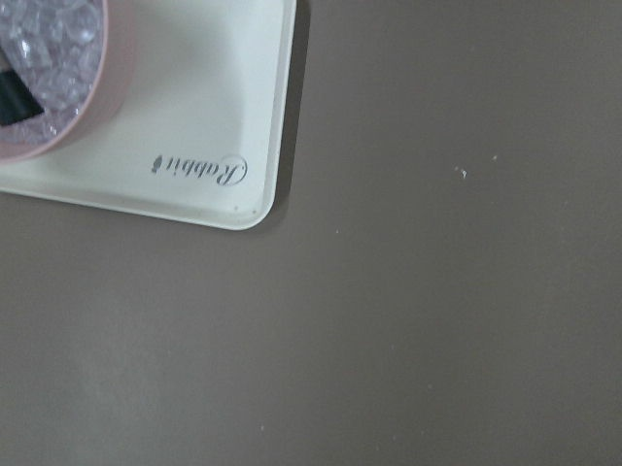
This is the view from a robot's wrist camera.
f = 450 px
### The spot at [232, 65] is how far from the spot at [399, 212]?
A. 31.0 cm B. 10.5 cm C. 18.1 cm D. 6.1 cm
C

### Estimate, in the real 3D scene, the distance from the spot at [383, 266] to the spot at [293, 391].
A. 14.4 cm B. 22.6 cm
A

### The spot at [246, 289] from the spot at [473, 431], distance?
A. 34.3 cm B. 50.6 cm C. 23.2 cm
C

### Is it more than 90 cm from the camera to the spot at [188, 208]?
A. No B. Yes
A

